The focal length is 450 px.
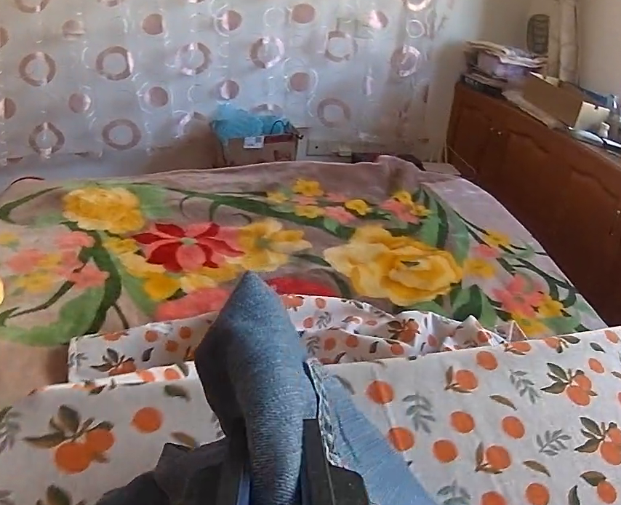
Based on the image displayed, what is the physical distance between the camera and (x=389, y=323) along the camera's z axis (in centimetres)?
70.3

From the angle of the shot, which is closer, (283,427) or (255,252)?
(283,427)

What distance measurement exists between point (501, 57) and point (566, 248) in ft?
2.875

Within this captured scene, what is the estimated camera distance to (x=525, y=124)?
165.8 centimetres

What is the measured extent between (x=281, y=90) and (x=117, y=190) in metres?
1.017

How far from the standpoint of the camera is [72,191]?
100.5cm

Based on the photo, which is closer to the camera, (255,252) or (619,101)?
(255,252)

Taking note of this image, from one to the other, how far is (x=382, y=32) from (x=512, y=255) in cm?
120.5

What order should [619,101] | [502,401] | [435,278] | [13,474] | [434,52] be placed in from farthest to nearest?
[434,52], [619,101], [435,278], [502,401], [13,474]

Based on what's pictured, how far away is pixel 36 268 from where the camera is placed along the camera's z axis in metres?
0.731

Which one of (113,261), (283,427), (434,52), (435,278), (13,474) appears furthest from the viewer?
(434,52)

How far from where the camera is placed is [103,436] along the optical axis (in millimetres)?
250

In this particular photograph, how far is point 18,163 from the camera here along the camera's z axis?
1.595 metres

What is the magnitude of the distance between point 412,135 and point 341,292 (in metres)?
1.442

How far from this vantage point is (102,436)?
0.249 meters

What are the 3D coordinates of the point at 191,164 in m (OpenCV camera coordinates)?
(-0.499, -0.388, 1.859)

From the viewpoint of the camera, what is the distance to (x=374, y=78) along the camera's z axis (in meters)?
1.883

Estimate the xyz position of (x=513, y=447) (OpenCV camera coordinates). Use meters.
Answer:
(0.149, 0.133, 0.278)

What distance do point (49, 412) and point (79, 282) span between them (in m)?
0.526

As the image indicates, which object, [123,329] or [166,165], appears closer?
[123,329]

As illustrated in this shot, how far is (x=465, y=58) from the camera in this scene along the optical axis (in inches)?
76.62

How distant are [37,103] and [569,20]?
2.275 metres

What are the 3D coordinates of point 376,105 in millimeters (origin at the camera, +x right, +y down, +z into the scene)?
(299, -665, 1942)
